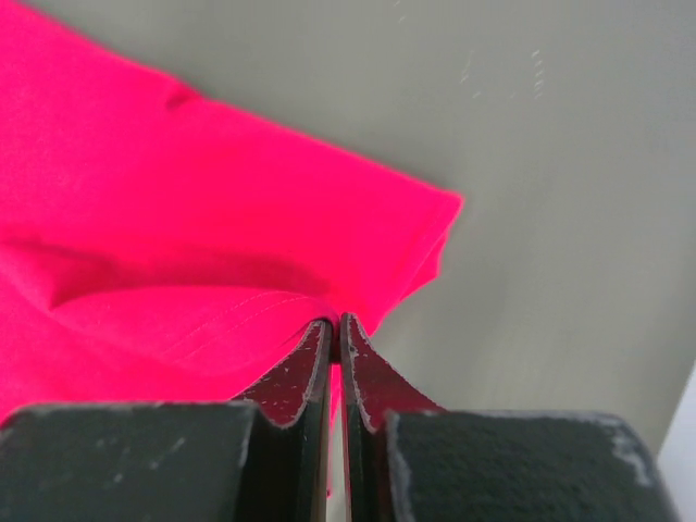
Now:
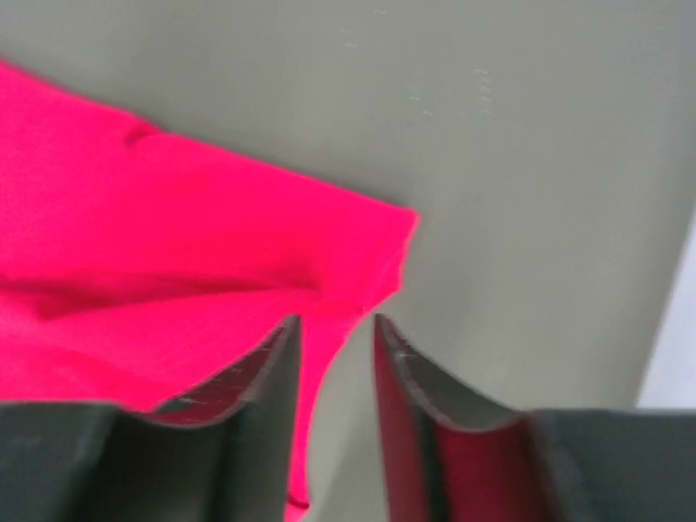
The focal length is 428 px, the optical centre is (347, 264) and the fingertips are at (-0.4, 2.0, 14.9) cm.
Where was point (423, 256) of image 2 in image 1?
[463, 244]
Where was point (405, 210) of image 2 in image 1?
[450, 194]
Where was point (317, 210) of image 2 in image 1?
[356, 190]
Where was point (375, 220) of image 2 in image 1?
[417, 203]
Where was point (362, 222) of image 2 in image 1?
[404, 205]
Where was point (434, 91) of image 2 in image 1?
[486, 71]
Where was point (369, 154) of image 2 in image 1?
[414, 133]
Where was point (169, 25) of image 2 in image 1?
out of view
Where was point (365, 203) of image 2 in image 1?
[409, 185]
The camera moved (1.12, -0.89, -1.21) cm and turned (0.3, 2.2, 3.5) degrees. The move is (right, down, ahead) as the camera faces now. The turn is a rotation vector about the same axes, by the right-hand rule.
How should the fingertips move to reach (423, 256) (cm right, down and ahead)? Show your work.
Same point in image 1: (463, 244)
Lens distortion: small
With the camera's turn undone = (463, 244) rotated by (-0.3, -2.2, -3.5) degrees = (444, 240)
Disparity in x = 444 - 423 = 21 px
Pixels from centre = 444 - 347 = 97 px
Depth = (focal length * move right - pixels from centre * move ahead) / disparity = (428 * 1.12 - 97 * (-1.21)) / 21 = (479.36 - (-117.37)) / 21 = 596.73 / 21 = 28.4 cm
Right of the camera = (x - centre x) * depth / focal length = (423 - 347) * 28.4 / 428 = 5.0 cm
Down from the camera = (y - centre y) * depth / focal length = (256 - 264) * 28.4 / 428 = -0.5 cm
From the fingertips = (right, down, depth) - fingertips = (5.0, -0.5, 28.4) - (-0.4, 2.0, 14.9) = (5.4, -2.5, 13.5) cm
Between the fingers? no
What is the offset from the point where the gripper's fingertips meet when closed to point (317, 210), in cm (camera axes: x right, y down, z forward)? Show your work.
Same point in image 1: (356, 190)
Lens distortion: small
With the camera's turn undone = (356, 190) rotated by (-0.3, -2.2, -3.5) degrees = (335, 192)
Disparity in x = 335 - 317 = 18 px
Pixels from centre = 335 - 347 = -12 px
Depth = (focal length * move right - pixels from centre * move ahead) / disparity = (428 * 1.12 - (-12) * (-1.21)) / 18 = (479.36 - 14.52) / 18 = 464.84 / 18 = 25.8 cm
Right of the camera = (x - centre x) * depth / focal length = (317 - 347) * 25.8 / 428 = -1.8 cm
Down from the camera = (y - centre y) * depth / focal length = (210 - 264) * 25.8 / 428 = -3.3 cm
From the fingertips = (right, down, depth) - fingertips = (-1.8, -3.3, 25.8) - (-0.4, 2.0, 14.9) = (-1.4, -5.3, 10.9) cm
Between the fingers? no
